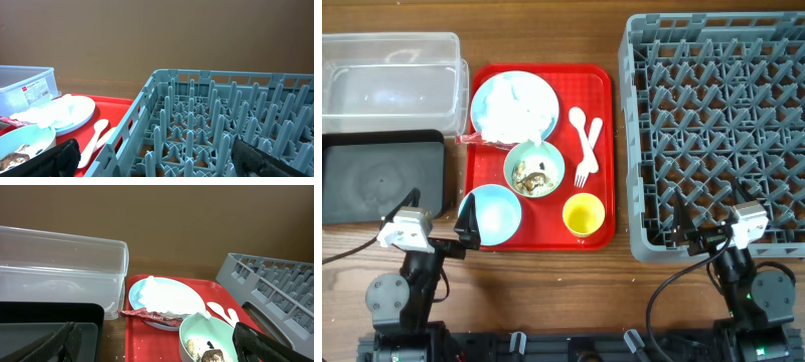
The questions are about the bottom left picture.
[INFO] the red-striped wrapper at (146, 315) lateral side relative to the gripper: left
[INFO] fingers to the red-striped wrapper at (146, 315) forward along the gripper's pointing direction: 15.6 centimetres
